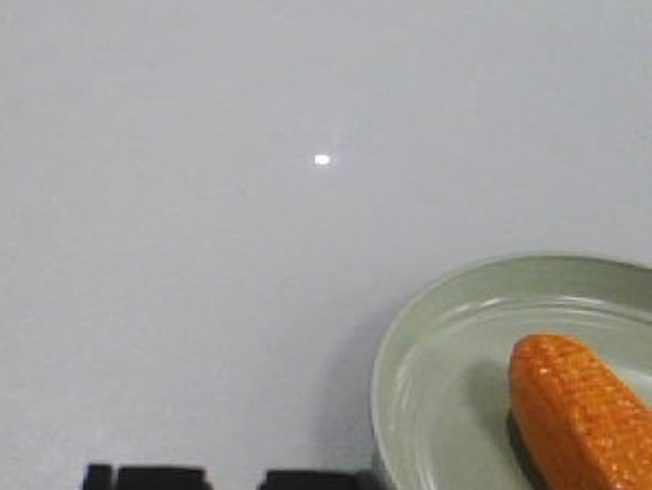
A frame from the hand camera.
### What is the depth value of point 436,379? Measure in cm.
Around 43.4 centimeters.

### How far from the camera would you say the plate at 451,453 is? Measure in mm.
Around 411 millimeters.

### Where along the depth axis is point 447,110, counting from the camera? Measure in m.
Around 0.603 meters.

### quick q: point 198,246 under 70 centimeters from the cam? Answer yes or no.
Yes.

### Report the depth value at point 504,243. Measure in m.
Around 0.521 meters.

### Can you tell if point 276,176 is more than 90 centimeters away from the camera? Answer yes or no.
No.

